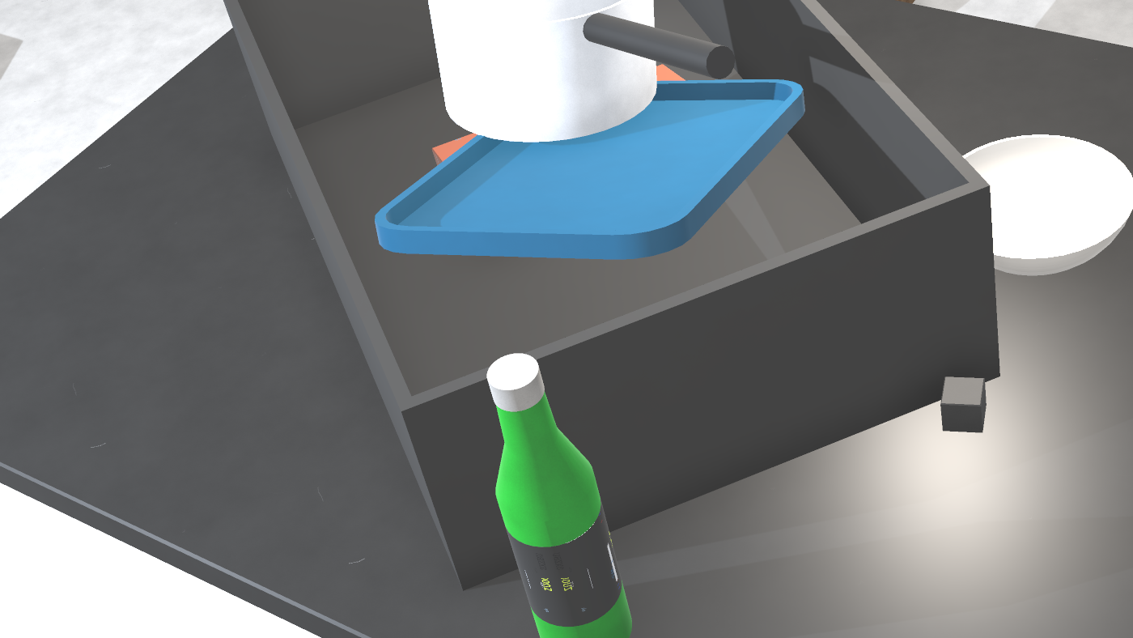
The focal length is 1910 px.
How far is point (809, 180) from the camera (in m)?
1.521
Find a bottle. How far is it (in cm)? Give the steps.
Location: (553, 513)
Endpoints: (501, 514), (597, 488)
Apparent size = √((597 − 501)² + (514 − 488)²) = 99 px
Actual size ≈ 5.8 cm
Depth = focal length × actual size / apparent size = 1910 × 5.8 / 99 = 111.9 cm
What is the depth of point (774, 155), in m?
1.553
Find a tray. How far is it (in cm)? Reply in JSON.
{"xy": [598, 180], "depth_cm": 134.2}
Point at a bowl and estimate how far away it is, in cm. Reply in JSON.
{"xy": [1052, 201], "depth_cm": 144.0}
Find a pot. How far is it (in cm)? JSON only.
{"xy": [557, 64], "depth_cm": 137.9}
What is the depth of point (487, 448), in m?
1.203
